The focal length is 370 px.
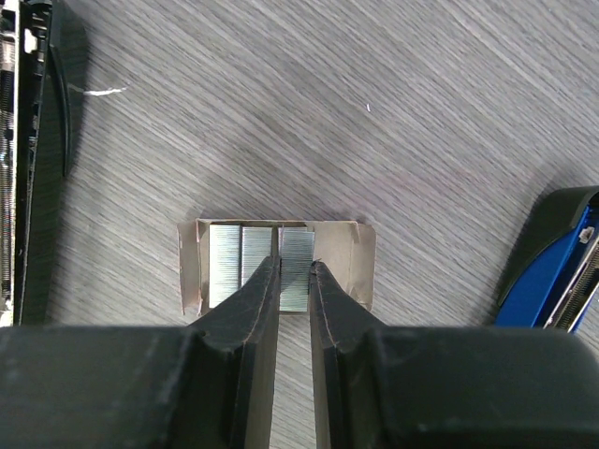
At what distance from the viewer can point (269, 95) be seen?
0.15 metres

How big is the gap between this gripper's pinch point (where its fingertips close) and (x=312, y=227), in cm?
2.0

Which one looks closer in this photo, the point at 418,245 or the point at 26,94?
the point at 26,94

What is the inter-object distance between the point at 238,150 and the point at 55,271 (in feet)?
0.30

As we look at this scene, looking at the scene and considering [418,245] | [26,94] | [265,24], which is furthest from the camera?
[418,245]

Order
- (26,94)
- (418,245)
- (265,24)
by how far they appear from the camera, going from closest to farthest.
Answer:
(26,94), (265,24), (418,245)

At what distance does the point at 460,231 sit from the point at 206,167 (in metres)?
0.12

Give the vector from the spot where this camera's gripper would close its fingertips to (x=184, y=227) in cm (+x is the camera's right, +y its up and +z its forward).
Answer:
(-4.6, 1.6, 0.6)

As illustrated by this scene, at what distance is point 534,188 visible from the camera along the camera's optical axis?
0.17 metres

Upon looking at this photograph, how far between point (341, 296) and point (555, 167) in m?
0.14

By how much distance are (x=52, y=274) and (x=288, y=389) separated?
0.12m

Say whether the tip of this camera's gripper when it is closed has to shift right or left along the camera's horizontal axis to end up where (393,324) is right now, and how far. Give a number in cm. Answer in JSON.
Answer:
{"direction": "right", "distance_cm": 4.8}

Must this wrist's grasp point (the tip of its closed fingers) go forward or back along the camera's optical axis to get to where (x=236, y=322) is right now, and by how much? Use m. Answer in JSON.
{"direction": "back", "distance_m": 0.066}

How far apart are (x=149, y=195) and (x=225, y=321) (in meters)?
0.09

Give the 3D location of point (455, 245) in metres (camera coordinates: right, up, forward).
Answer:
(0.072, -0.010, 0.170)

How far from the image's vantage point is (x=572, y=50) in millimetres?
162

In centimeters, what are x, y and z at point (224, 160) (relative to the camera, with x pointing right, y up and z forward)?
(-3.2, 2.7, 15.3)

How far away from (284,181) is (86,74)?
0.09 meters

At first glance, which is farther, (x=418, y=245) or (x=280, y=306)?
(x=418, y=245)

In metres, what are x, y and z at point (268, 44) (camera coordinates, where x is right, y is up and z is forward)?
(-0.013, 0.073, 0.148)

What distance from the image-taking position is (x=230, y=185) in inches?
6.10

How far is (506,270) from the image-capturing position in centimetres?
17.5

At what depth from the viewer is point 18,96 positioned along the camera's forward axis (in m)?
0.12

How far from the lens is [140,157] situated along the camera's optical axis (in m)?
0.15

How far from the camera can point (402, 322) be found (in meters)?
0.17

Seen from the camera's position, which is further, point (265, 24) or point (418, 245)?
point (418, 245)

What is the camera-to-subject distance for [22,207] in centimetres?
12.5
